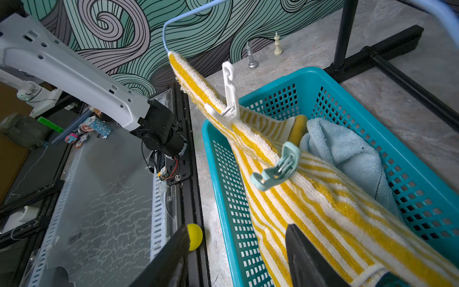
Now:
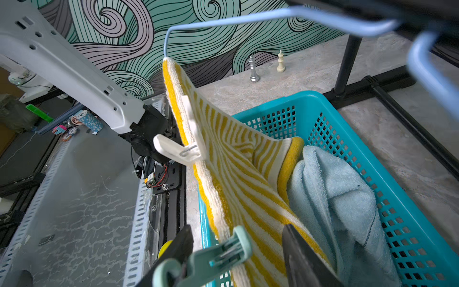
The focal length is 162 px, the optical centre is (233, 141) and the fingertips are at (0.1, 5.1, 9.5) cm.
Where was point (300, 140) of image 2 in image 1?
[304, 117]
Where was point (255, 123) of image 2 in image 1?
[258, 105]
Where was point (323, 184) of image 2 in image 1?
[329, 152]
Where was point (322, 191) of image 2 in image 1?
[328, 158]
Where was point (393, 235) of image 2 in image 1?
[400, 192]
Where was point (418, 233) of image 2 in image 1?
[424, 186]
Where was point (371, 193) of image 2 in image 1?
[376, 154]
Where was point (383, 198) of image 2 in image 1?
[388, 158]
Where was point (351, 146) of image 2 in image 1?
[353, 114]
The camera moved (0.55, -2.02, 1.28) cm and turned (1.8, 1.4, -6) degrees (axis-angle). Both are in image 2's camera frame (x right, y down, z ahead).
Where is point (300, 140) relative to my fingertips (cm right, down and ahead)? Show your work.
Match in image 1: (304, 117)
Lens distortion: small, but non-square pixels can throw off triangulation
Estimated depth ≈ 31.4 cm
Right of the camera ≈ 13.1 cm
Down from the camera ≈ -0.3 cm
Offset = (right, down, depth) - fingertips = (13.1, -0.3, 31.4) - (0.1, 5.1, 9.5) = (13.0, -5.4, 21.9) cm
Is that point where the fingertips would close? no
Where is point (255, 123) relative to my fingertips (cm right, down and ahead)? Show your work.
Match in image 1: (258, 105)
Lens distortion: small, but non-square pixels can throw off triangulation
Estimated depth ≈ 34.3 cm
Right of the camera ≈ 4.8 cm
Down from the camera ≈ -3.7 cm
Offset = (right, down, depth) - fingertips = (4.8, -3.7, 34.3) - (0.1, 5.1, 9.5) = (4.7, -8.8, 24.8) cm
Is that point where the fingertips would close? no
